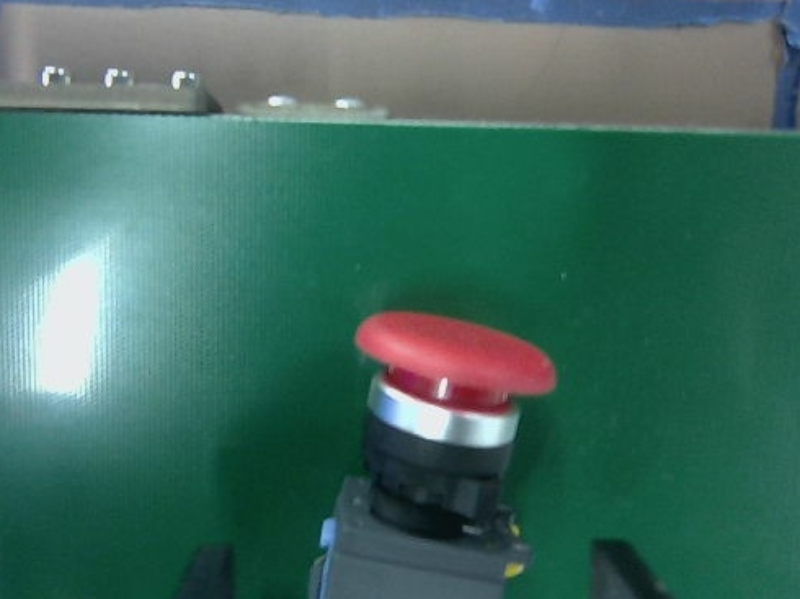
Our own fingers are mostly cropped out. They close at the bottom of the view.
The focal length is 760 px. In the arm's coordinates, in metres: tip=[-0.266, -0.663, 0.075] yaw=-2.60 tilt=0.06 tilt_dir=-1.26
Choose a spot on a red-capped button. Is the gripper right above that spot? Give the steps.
Red-capped button: at (456, 359)
Going straight down, the gripper lands at: (407, 574)
Gap right in the image: about 0.009 m
Gap up in the image: about 0.047 m
Image right, in the arm's axes = (cos(yaw), sin(yaw)) = (cos(-2.60), sin(-2.60)) = (-0.857, -0.516)
Image up, in the arm's axes = (-sin(yaw), cos(yaw)) = (0.516, -0.857)
Move = gap right * image right + gap up * image up = 0.009 * (-0.857, -0.516) + 0.047 * (0.516, -0.857) = (0.017, -0.045) m
Goal = tip + move = (-0.266, -0.663) + (0.017, -0.045) = (-0.249, -0.708) m
Distance to move = sqrt(0.017^2 + (-0.045)^2) = 0.048 m
Lined up (within 0.02 m)? 0.048 >= 0.02, so no
